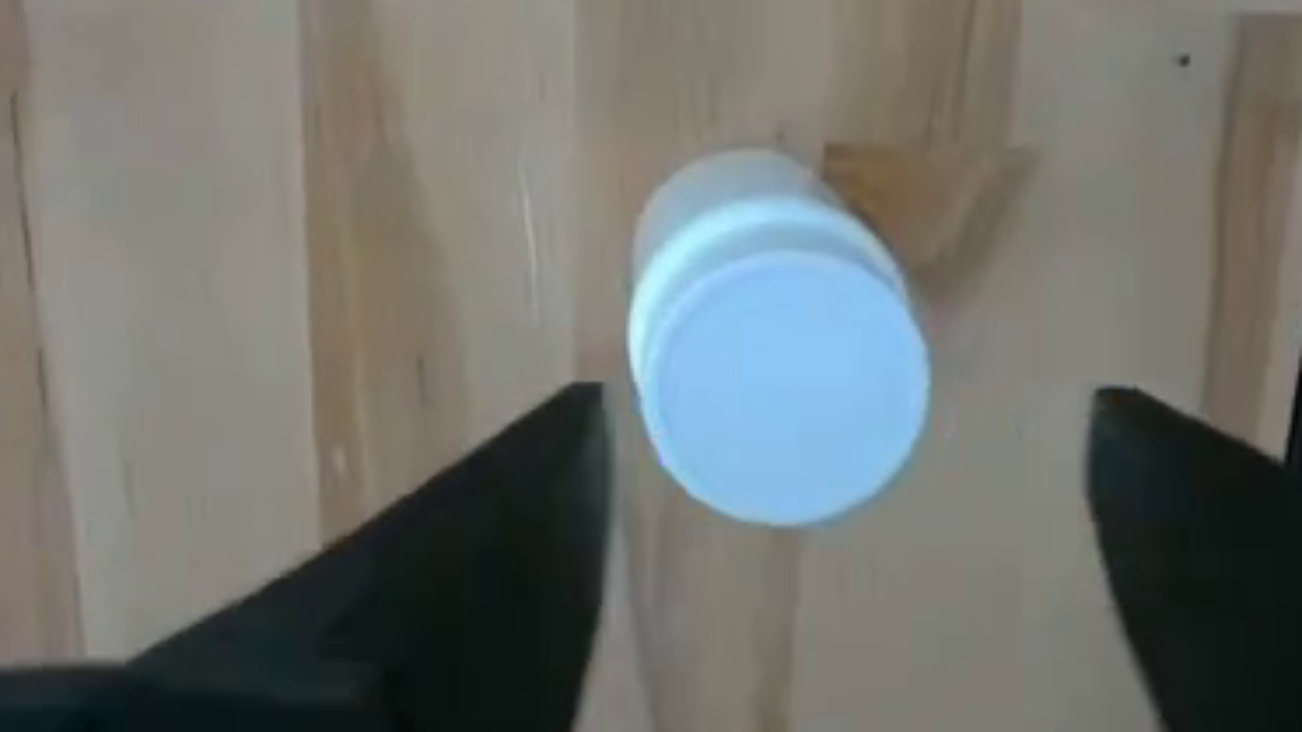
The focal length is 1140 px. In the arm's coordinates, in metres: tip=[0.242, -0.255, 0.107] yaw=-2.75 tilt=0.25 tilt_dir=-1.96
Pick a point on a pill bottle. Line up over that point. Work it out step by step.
Pill bottle: at (778, 341)
Spot straight below the gripper: (799, 360)
Offset right in the image ≈ -0.002 m
Offset up in the image ≈ 0.002 m
Image right, in the arm's axes = (cos(yaw), sin(yaw)) = (cos(-2.75), sin(-2.75)) = (-0.924, -0.382)
Image up, in the arm's axes = (-sin(yaw), cos(yaw)) = (0.382, -0.924)
Move = offset right * image right + offset up * image up = -0.002 * (-0.924, -0.382) + 0.002 * (0.382, -0.924) = (0.003, -0.001) m
Target = tip + move = (0.242, -0.255) + (0.003, -0.001) = (0.245, -0.256) m
Length of the move = sqrt(0.003^2 + (-0.001)^2) = 0.003 m
Lined up before moving (within 0.02 m)? 0.003 < 0.02, so yes
